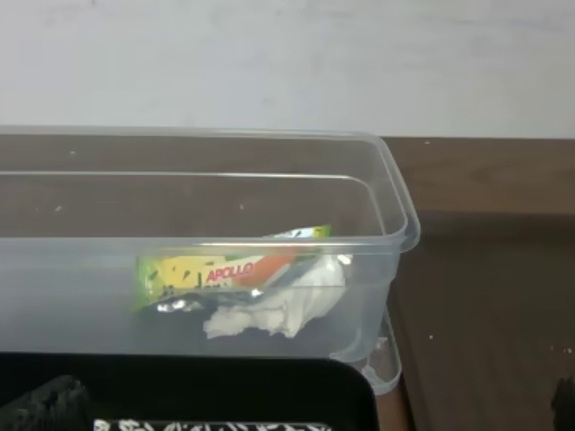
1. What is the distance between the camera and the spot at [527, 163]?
Approximately 0.567 m
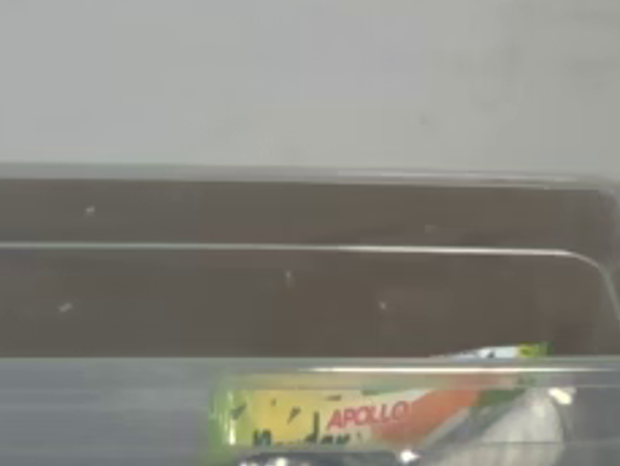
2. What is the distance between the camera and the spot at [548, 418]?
Approximately 0.249 m
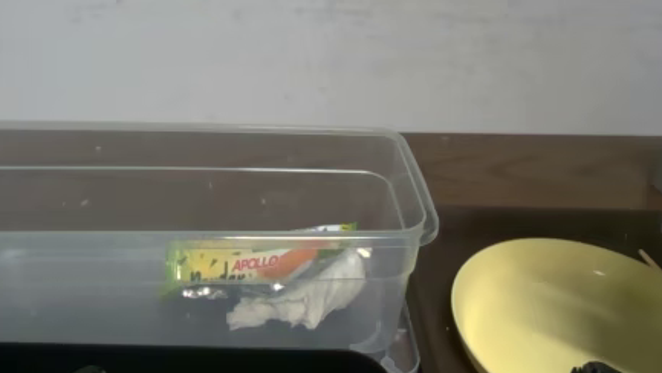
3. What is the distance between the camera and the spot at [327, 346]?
Approximately 0.297 m
